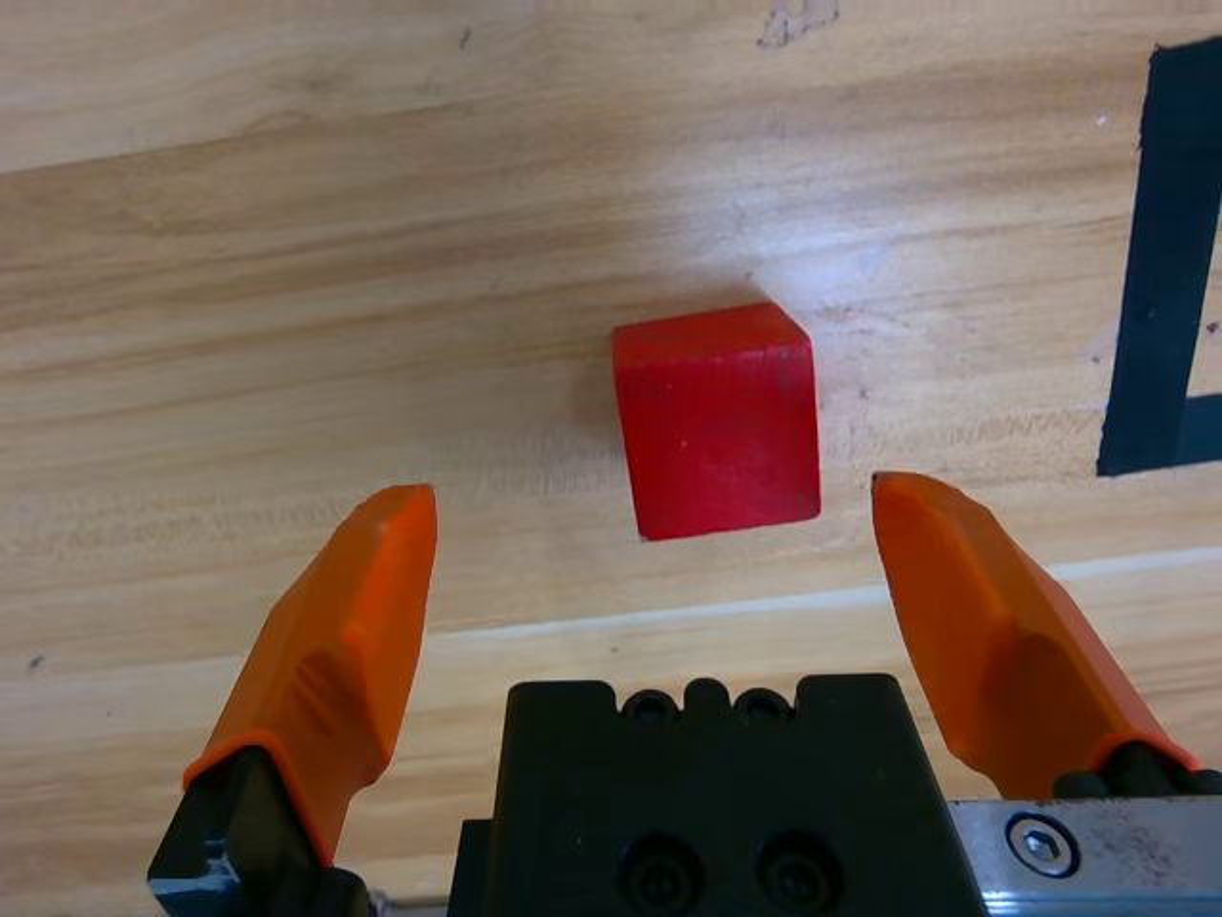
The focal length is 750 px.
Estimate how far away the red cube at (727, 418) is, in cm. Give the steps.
Physical size ≈ 3.9 cm
Endpoints: (622, 434), (815, 406)
Size in the image = √((815 − 622)² + (434 − 406)²) = 195 px
Depth = focal length × physical size ÷ size in the image = 750 × 3.9 ÷ 195 = 15.0 cm
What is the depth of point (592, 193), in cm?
17.5
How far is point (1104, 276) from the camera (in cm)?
18.2
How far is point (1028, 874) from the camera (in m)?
0.067
